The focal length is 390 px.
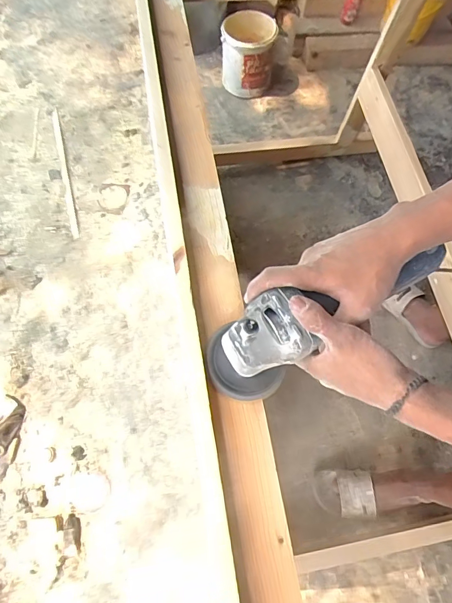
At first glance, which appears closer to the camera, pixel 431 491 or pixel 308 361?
pixel 308 361

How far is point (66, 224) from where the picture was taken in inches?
49.56

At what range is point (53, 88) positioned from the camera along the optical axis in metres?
1.485

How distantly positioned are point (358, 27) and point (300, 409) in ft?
4.554

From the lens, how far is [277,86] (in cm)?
142.9

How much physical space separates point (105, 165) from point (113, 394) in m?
0.791

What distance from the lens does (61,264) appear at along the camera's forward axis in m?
1.195

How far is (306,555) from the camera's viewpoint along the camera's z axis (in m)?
0.838

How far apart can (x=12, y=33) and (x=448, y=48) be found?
69.82 inches

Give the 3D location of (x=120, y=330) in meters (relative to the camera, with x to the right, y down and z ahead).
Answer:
(-0.298, 0.082, 1.105)

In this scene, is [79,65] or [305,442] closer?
[305,442]

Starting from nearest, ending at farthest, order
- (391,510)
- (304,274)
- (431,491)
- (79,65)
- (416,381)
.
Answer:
(416,381) → (304,274) → (431,491) → (391,510) → (79,65)

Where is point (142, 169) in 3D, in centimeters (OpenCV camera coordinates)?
(-28.4, -44.6, 132.2)

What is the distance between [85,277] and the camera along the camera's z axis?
3.814 ft

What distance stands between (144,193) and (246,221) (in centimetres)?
35.1

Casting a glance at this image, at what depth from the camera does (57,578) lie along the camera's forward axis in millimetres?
951

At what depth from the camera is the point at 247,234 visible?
3.908 feet

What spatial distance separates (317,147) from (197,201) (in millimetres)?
888

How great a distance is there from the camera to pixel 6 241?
50.06 inches

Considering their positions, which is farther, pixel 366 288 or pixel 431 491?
pixel 431 491

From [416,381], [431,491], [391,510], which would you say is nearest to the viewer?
[416,381]

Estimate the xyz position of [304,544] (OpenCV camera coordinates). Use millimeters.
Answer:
(180, 559, 898)

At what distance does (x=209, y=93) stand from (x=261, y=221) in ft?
1.888
